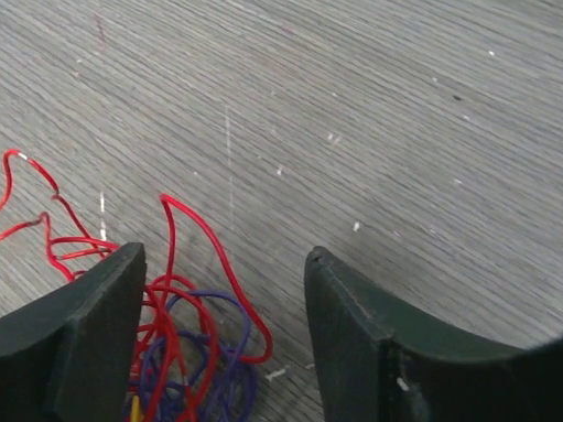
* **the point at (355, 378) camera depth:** 9.2 centimeters.
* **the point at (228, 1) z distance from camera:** 19.9 centimeters.
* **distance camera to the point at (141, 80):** 19.8 centimeters.
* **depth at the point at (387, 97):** 17.8 centimeters.
